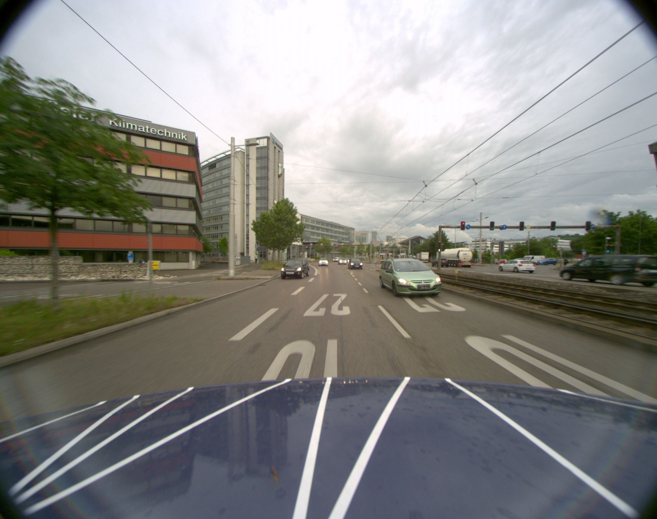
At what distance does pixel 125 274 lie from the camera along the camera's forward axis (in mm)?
15857

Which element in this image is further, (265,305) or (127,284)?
(127,284)

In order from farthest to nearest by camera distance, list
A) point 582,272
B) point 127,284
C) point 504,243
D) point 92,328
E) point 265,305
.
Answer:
point 504,243 → point 582,272 → point 127,284 → point 265,305 → point 92,328

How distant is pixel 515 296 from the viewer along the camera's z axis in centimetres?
1019

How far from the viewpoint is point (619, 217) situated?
132 ft

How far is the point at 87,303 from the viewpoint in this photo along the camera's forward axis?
744cm

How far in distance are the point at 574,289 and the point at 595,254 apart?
3877cm

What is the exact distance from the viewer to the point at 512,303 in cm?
904

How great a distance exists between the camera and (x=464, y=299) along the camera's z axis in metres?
8.28

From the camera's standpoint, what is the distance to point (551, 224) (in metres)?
26.1

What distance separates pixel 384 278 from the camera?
11.0 meters

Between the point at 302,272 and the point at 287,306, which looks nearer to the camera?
the point at 287,306

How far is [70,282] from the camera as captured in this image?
43.8 ft

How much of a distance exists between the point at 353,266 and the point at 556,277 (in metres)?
20.5

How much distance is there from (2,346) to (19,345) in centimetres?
19

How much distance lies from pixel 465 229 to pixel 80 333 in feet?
101

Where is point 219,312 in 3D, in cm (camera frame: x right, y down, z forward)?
(-374, 171, 785)

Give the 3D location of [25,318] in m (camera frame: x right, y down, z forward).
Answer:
(-6.38, 1.19, 4.84)

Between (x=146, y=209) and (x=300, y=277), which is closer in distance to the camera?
(x=146, y=209)

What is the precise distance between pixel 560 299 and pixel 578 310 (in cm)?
187

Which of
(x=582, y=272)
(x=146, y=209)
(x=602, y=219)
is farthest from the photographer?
(x=602, y=219)

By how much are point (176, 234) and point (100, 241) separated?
329 inches

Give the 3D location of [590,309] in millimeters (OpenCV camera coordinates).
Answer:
(8849, 1613, 7838)
